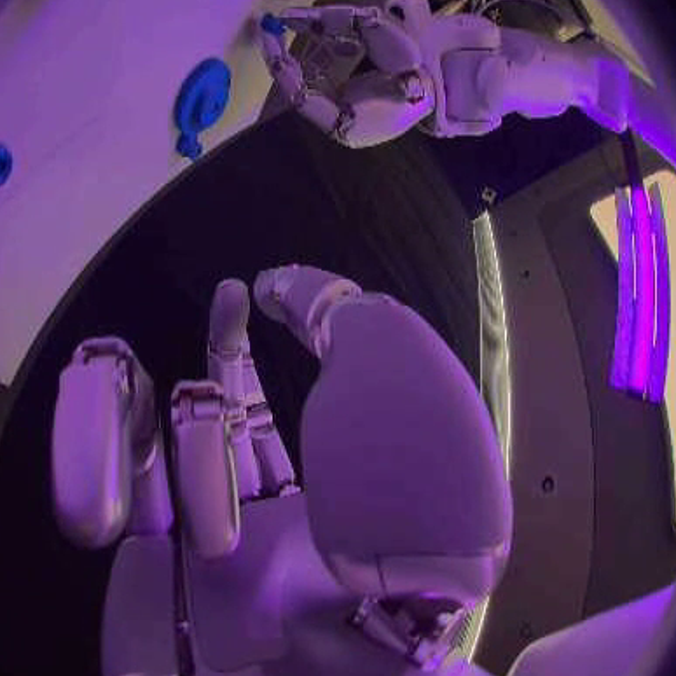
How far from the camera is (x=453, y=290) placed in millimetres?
1592

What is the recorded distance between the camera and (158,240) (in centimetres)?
19.3

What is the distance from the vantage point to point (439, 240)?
1.540m

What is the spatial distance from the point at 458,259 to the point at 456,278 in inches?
8.90

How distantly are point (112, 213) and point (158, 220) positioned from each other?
69mm

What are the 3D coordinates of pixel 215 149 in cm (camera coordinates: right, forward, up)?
(-14.4, 23.4, 19.3)

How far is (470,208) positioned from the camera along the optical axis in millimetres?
2580

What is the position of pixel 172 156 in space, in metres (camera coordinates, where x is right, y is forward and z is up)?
(-0.149, 0.162, 0.142)

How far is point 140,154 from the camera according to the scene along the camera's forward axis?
0.121m

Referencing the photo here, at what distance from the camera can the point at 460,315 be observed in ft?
5.429

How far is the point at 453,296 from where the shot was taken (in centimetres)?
158.1

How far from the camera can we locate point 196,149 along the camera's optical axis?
17.0 cm

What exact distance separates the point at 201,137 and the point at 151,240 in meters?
0.103

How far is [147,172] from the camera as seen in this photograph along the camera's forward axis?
0.467ft

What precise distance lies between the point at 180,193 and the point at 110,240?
99 mm

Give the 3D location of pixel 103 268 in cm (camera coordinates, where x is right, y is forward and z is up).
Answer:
(-21.5, 14.7, 5.8)
